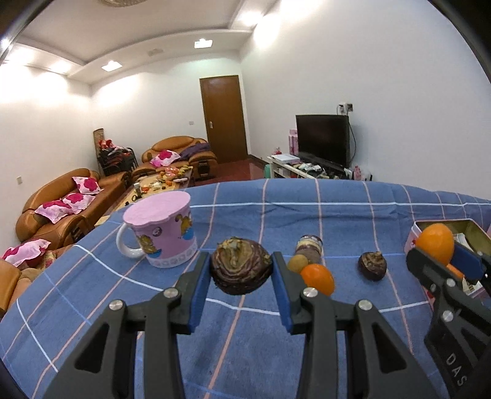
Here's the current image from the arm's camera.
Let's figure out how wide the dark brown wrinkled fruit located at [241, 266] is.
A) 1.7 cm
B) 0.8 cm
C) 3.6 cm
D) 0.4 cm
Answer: C)
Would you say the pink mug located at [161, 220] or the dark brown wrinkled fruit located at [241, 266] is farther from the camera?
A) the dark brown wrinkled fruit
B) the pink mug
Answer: B)
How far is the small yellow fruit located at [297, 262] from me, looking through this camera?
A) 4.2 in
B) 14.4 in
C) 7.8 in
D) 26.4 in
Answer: C)
